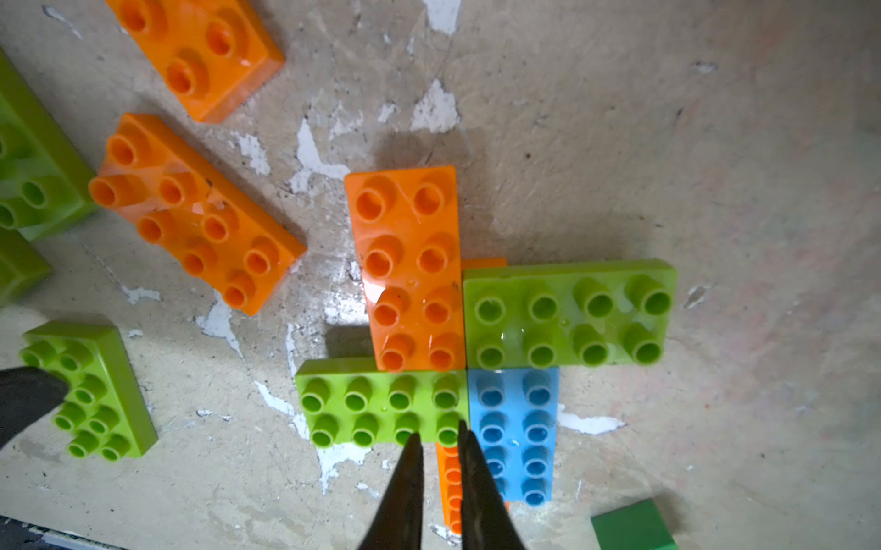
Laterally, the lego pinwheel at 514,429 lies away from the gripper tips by 3 centimetres right.
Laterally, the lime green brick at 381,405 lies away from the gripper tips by 2 centimetres left.
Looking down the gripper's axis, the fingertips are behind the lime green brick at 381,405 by 2 centimetres.
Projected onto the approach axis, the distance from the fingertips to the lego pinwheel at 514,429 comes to 2 centimetres.
